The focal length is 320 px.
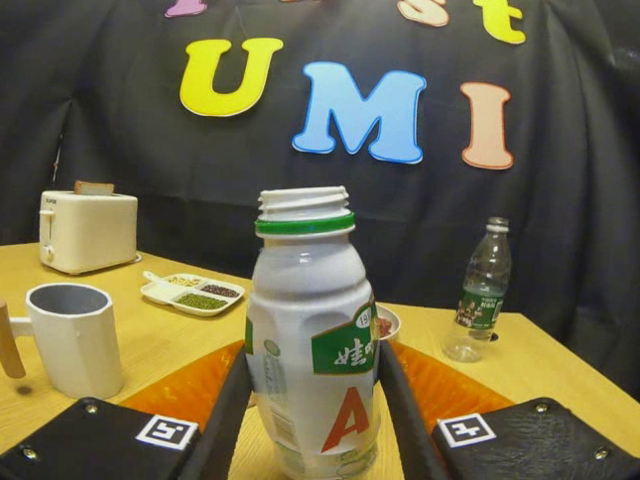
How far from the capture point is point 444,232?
80.9 centimetres

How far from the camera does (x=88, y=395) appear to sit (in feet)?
0.64

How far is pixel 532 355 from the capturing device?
39.6 cm

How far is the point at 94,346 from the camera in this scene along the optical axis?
20.0 centimetres

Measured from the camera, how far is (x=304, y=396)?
4.31 inches

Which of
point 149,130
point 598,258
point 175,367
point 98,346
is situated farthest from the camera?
point 149,130

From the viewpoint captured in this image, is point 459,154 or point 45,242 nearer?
point 45,242

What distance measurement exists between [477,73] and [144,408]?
104.5 centimetres

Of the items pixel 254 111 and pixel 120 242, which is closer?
pixel 120 242

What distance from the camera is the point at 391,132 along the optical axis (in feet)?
2.61

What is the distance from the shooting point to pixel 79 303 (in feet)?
0.79

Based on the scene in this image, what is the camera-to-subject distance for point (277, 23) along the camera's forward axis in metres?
0.82

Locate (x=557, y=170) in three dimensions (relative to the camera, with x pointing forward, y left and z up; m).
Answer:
(0.716, -0.666, 0.210)

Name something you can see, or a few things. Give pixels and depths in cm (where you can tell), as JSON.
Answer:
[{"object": "white cup", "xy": [74, 338], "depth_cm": 18.5}, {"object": "cream toaster", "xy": [87, 230], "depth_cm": 55.3}, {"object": "divided dish", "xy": [194, 293], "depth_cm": 51.1}, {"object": "orange coaster", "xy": [461, 393], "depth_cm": 9.5}, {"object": "clear water bottle", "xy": [483, 295]}, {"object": "small bowl", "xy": [392, 321], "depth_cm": 47.3}]

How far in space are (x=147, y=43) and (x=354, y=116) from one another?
2.977ft

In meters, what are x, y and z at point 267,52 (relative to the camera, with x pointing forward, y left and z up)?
(0.825, 0.162, 0.651)

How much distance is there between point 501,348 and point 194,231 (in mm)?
835

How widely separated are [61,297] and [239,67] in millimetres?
906
